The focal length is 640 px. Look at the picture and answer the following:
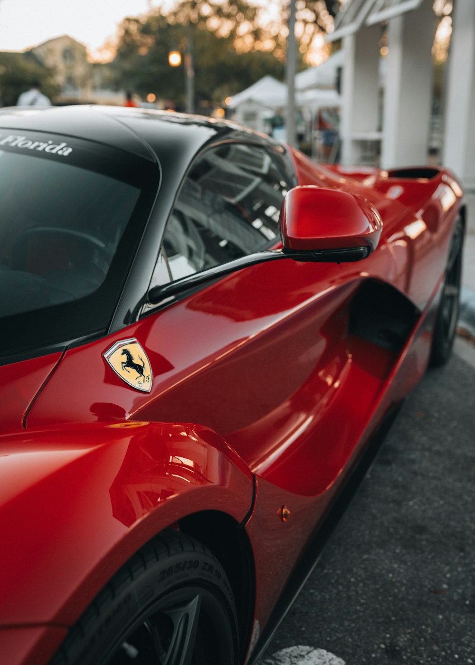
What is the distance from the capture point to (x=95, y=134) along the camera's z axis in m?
1.80

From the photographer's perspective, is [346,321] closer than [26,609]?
No

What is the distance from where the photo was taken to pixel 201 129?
76.5 inches

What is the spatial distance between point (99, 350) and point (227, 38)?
4716cm

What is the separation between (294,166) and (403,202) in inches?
27.6

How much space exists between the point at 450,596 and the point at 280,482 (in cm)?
80

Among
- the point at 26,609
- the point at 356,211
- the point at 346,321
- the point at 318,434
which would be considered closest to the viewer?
the point at 26,609

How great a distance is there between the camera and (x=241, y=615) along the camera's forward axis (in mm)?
1319

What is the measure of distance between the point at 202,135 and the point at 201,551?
4.13 ft

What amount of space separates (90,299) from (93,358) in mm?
185

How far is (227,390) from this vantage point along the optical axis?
1.53 metres

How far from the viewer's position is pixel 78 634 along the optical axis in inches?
32.8

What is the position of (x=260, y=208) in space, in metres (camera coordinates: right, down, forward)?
(0.08, -0.41, 2.08)

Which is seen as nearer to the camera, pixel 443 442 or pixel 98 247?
pixel 98 247

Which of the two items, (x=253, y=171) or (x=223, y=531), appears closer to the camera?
(x=223, y=531)

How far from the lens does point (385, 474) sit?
2703mm

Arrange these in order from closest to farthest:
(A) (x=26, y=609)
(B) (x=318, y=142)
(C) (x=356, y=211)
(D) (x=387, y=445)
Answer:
(A) (x=26, y=609), (C) (x=356, y=211), (D) (x=387, y=445), (B) (x=318, y=142)

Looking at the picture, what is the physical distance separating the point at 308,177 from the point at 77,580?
1962mm

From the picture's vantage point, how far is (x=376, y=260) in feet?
7.26

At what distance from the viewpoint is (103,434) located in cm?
108

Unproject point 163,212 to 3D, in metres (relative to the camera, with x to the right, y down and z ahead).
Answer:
(-0.18, -0.30, 1.58)

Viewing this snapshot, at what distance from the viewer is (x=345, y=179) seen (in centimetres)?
290

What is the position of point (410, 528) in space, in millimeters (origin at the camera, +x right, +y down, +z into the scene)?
(631, 715, 2324)
